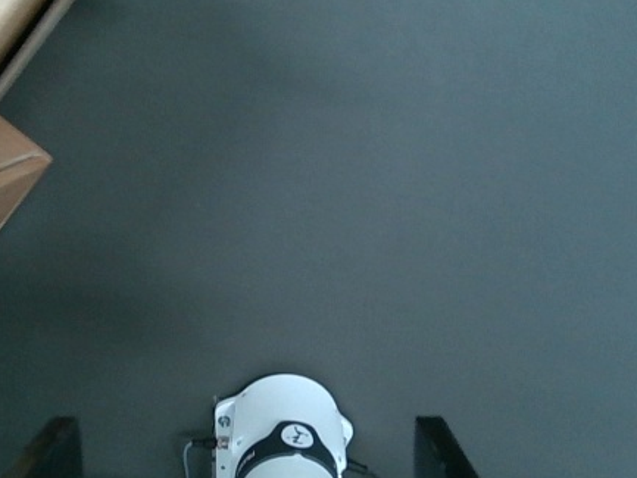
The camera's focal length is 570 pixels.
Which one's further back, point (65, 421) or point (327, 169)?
point (327, 169)
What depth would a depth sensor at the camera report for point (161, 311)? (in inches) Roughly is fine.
around 27 in
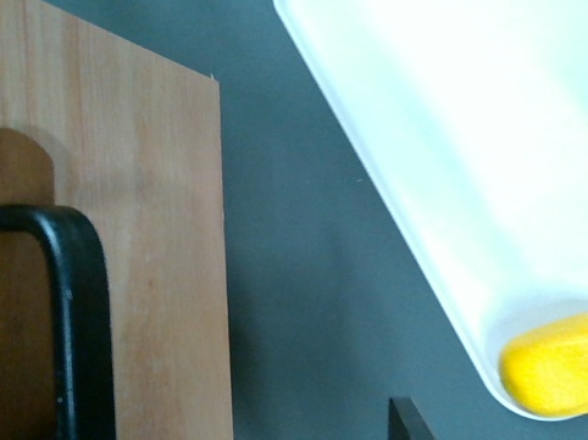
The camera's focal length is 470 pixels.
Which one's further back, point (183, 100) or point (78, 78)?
point (183, 100)
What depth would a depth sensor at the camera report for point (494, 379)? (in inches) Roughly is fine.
around 12 in
